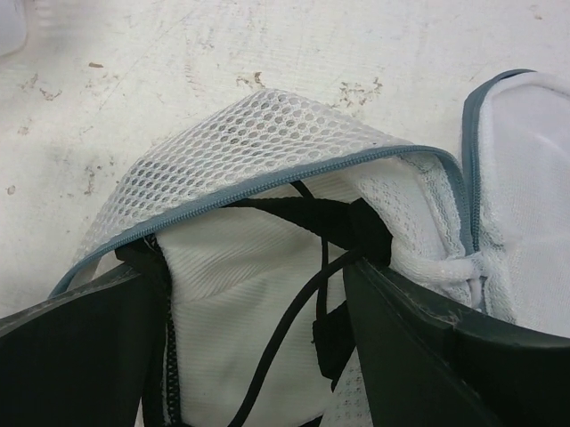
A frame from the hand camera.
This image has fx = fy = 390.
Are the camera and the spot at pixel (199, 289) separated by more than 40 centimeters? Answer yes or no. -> No.
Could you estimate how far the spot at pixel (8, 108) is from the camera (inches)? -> 11.0 inches.
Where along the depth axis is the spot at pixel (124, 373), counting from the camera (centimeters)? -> 10.5 centimeters.
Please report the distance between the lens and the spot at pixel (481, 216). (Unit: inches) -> 6.1 inches.
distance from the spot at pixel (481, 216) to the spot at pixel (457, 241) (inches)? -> 0.8 inches.
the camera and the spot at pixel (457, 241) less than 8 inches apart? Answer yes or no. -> Yes.
